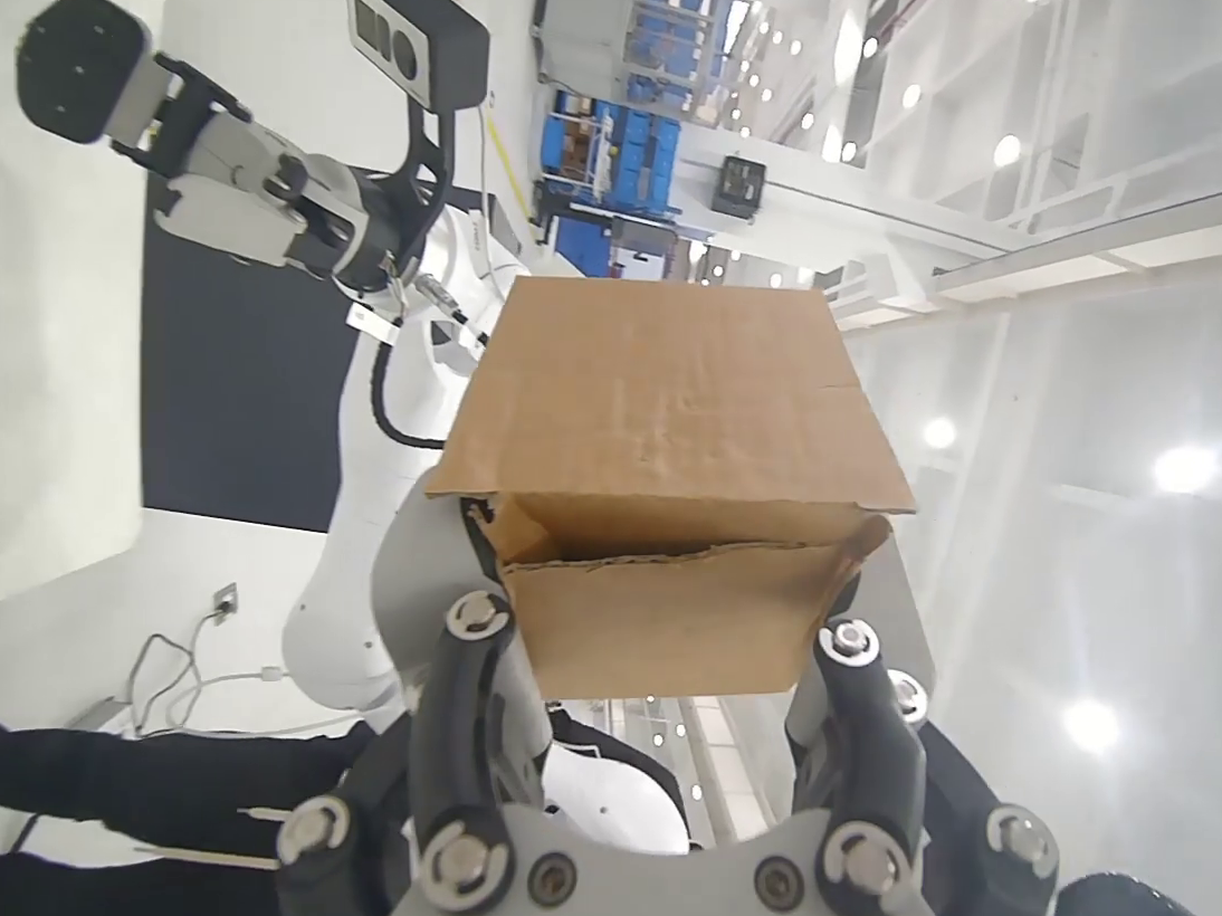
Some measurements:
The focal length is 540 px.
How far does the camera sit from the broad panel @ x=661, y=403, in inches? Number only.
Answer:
4.3
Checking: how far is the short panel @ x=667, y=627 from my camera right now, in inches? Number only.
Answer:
4.6
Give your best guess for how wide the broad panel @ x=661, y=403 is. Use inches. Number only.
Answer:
3.4
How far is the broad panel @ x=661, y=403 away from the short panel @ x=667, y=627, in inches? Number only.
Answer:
1.9
